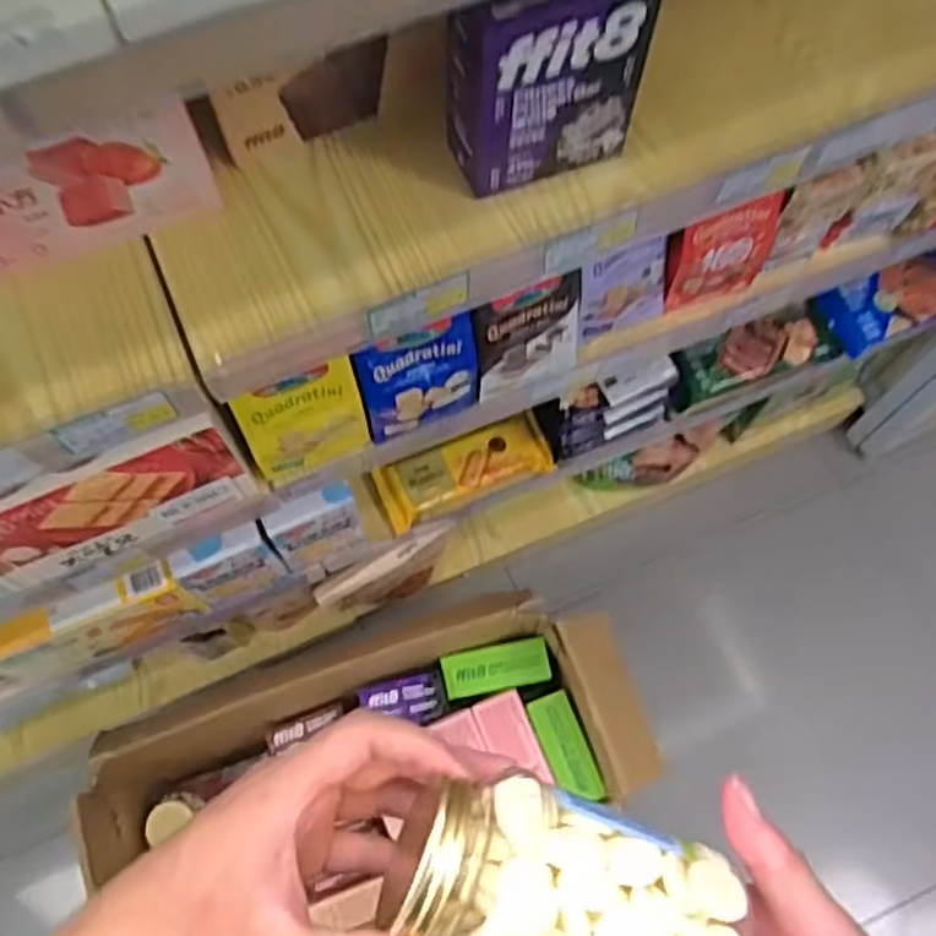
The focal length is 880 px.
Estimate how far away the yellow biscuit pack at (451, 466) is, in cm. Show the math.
Edges: (380, 505), (547, 441)
True size ≈ 20.7 cm
Apparent size = √((547 - 380)² + (505 - 441)²) = 179 px
Depth = focal length × true size / apparent size = 880 × 20.7 / 179 = 101.8 cm
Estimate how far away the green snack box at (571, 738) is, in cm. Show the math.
Edges: (550, 693), (592, 800)
True size ≈ 14.5 cm
Apparent size = √((592 - 550)² + (800 - 693)²) = 115 px
Depth = focal length × true size / apparent size = 880 × 14.5 / 115 = 111.0 cm
